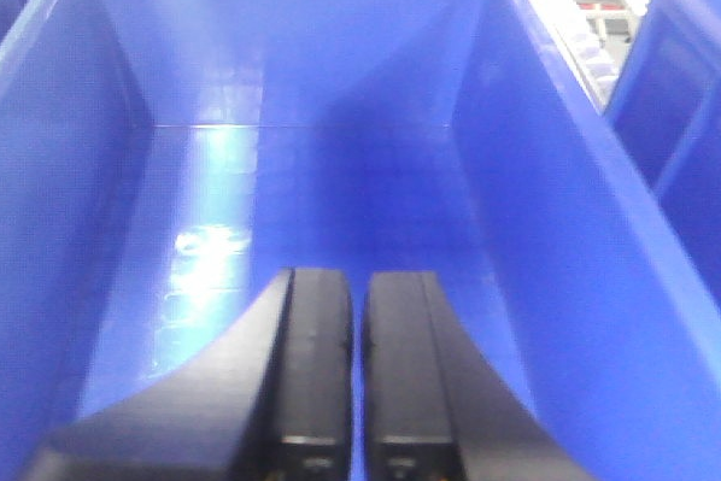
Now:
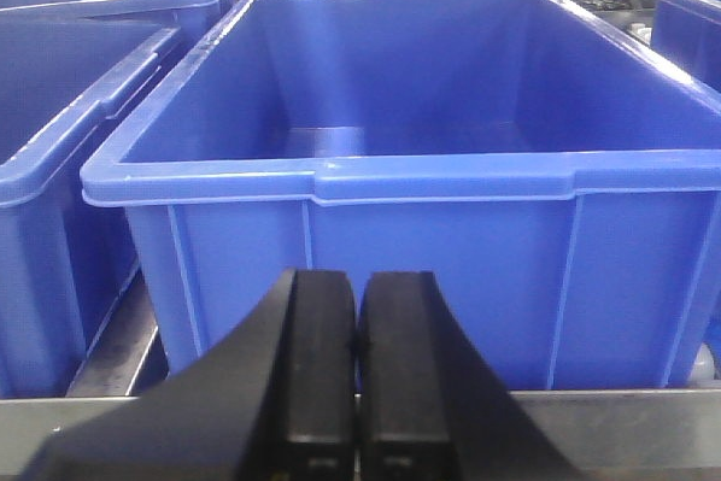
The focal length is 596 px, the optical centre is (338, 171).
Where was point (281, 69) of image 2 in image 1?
[133, 50]
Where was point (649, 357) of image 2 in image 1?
out of view
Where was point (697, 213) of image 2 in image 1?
out of view
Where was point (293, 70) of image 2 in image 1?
[151, 52]
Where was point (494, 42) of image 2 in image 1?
[435, 31]
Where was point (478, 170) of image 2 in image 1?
out of view
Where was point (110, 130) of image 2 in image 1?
out of view
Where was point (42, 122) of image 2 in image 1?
out of view
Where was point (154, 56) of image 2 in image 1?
out of view
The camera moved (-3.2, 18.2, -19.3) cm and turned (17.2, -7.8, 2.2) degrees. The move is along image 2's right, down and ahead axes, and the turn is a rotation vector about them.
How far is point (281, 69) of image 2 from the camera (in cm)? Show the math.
Match in image 1: (133, 50)
Lens distortion: small
With the camera's turn undone = (133, 50) rotated by (-17.2, 7.8, -2.2) degrees = (222, 238)
Parallax in y = 238 - 69 = 169 px
Pixels from centre = 238 - 171 = 67 px
Depth = (focal length × move down - pixels from centre × move ahead) / parallax = (596 × 18.2 - 67 × (-19.3)) / 169 = (10847.2 - (-1293.1)) / 169 = 12140.3 / 169 = 71.8 cm
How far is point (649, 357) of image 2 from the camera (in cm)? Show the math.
Match in image 1: out of view, so can't triangulate
Estimated depth ≈ 33.4 cm
